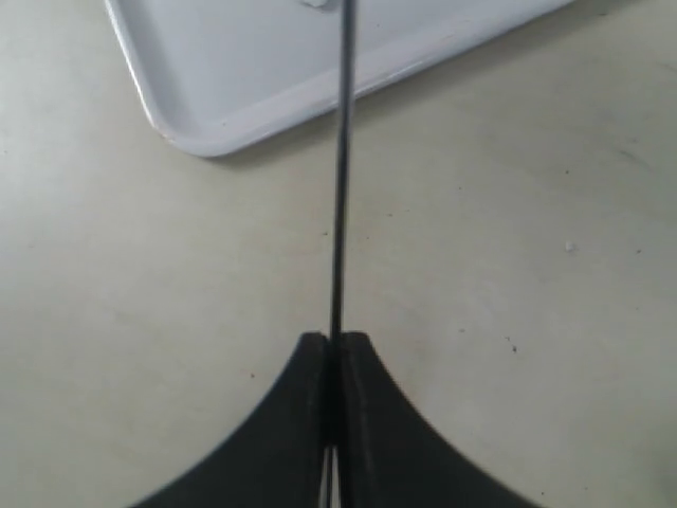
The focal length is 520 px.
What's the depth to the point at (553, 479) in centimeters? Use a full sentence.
The point at (553, 479) is at a depth of 21.2 cm.

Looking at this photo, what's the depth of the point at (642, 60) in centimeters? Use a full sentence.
From where the picture was taken, the point at (642, 60) is about 22.7 cm away.

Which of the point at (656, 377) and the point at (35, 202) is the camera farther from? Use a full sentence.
Looking at the point at (656, 377) and the point at (35, 202), the one further back is the point at (35, 202).

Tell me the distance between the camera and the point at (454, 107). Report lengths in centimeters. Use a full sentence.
The range from the camera to the point at (454, 107) is 23.3 cm.

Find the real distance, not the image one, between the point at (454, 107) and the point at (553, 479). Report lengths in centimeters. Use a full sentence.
Taking depth into account, the point at (454, 107) and the point at (553, 479) are 16.1 cm apart.

